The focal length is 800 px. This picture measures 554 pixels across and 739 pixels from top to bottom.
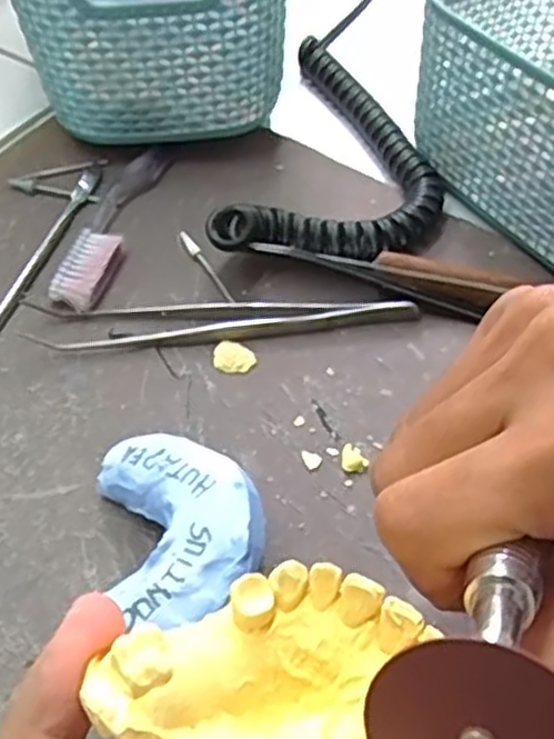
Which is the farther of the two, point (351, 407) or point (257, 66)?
point (257, 66)

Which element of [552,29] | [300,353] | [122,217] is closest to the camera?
[300,353]

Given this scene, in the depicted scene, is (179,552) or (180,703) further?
(179,552)

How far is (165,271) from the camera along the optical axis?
324 millimetres

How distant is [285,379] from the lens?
294mm

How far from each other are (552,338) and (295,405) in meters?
0.13

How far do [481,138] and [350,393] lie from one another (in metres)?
0.12

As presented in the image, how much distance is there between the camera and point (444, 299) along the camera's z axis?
312 mm

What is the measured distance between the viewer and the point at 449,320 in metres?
0.31

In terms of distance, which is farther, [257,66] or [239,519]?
[257,66]

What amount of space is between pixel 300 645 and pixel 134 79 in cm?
24.4

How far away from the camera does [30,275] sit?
313 mm

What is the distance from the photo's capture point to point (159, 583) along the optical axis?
0.22m

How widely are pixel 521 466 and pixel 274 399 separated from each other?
0.466ft

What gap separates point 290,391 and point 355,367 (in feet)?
0.09

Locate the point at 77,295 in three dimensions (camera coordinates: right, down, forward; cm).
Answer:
(-7.5, -2.8, 30.1)

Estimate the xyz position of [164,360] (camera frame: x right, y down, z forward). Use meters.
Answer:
(-0.041, -0.004, 0.294)

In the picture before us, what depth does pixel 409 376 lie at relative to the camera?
0.978 feet

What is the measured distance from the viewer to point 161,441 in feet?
0.82

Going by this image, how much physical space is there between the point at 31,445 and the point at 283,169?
171 mm

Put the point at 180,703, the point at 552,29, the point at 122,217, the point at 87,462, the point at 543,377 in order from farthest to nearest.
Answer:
the point at 552,29, the point at 122,217, the point at 87,462, the point at 543,377, the point at 180,703

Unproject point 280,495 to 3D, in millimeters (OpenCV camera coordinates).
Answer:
(1, 41, 265)

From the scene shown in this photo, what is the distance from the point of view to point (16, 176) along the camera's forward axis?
13.88 inches
